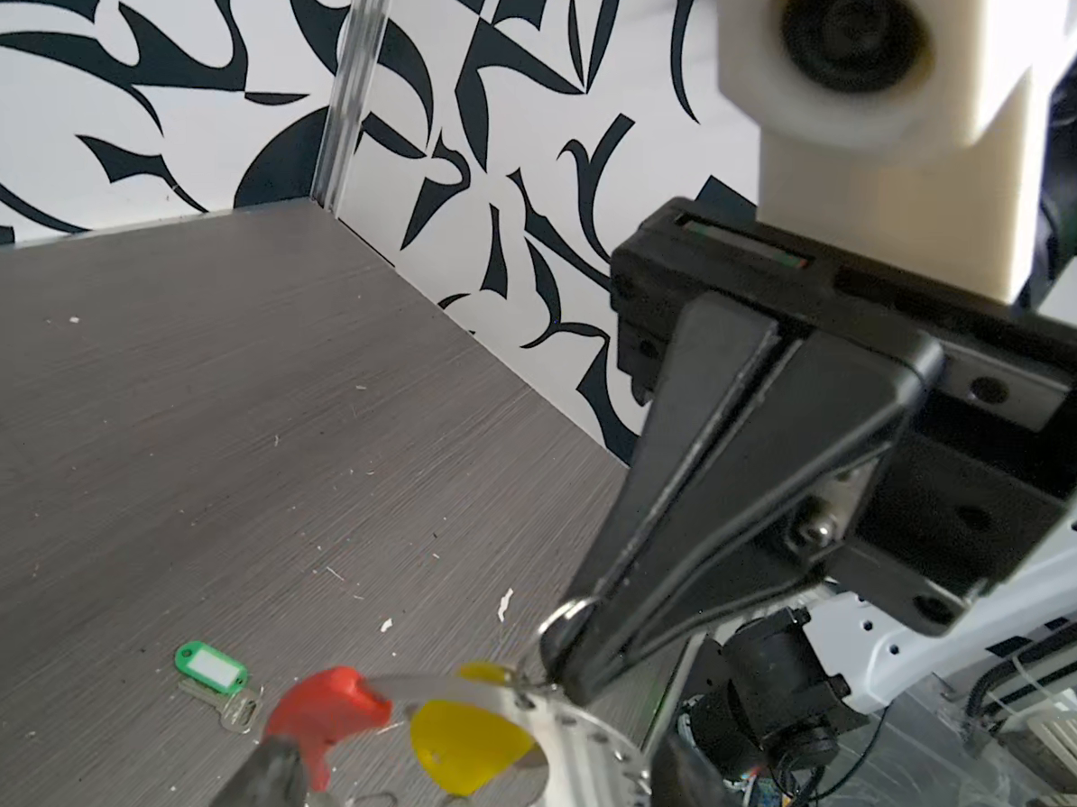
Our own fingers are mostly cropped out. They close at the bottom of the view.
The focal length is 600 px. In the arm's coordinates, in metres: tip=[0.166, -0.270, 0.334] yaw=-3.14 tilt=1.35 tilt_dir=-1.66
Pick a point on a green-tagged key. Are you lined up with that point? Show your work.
Green-tagged key: pixel (221, 673)
Where the gripper would land if lowered vertically: below the picture
Error right in the picture ≈ -0.048 m
Error up in the picture ≈ 0.170 m
Picture right, in the arm's axes = (cos(yaw), sin(yaw)) = (cos(-3.14), sin(-3.14)) = (-1.000, -0.002)
Picture up, in the arm's axes = (-sin(yaw), cos(yaw)) = (0.002, -1.000)
Move = error right · picture right + error up · picture up = -0.048 · (-1.000, -0.002) + 0.170 · (0.002, -1.000) = (0.048, -0.170) m
Target = tip + move = (0.166, -0.270) + (0.048, -0.170) = (0.214, -0.440) m
Length of the move = √(0.048² + (-0.170)²) = 0.177 m
Lined up (within 0.02 m)? 0.177 ≥ 0.02, so no
